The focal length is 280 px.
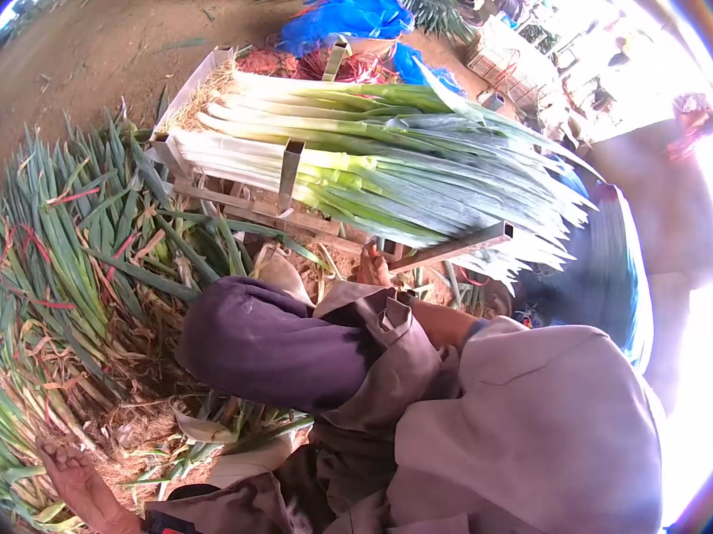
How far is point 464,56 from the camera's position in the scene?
116.3 cm

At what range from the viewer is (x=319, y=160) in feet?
1.377

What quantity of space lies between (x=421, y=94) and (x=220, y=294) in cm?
54.2

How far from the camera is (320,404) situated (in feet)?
0.970

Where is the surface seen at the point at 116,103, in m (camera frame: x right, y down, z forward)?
(-0.948, -0.665, 0.622)

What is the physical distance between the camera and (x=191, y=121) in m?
0.436

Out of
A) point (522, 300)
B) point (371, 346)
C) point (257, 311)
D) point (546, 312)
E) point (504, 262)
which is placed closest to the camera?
point (257, 311)

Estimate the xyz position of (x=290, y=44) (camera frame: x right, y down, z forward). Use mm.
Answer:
(-252, -916, 825)

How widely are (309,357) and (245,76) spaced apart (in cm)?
63.0

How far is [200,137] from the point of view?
0.400 m

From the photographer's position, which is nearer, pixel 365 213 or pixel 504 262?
pixel 365 213

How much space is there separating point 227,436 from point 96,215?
2.123ft

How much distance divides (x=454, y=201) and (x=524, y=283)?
2.195 feet

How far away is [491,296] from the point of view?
0.906m

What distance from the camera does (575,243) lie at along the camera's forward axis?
2.477 feet

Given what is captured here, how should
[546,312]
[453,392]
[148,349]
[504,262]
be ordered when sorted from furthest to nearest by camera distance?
[546,312] > [504,262] > [148,349] > [453,392]

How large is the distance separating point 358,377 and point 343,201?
32.3 centimetres

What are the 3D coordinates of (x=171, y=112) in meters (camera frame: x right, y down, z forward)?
(-0.360, -0.309, 0.386)

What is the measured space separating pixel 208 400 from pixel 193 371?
37.5 cm

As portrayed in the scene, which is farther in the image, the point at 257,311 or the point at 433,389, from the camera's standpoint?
the point at 433,389

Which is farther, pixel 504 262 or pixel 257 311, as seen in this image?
pixel 504 262

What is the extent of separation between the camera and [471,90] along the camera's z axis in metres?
1.195

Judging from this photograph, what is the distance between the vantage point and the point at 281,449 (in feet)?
1.749
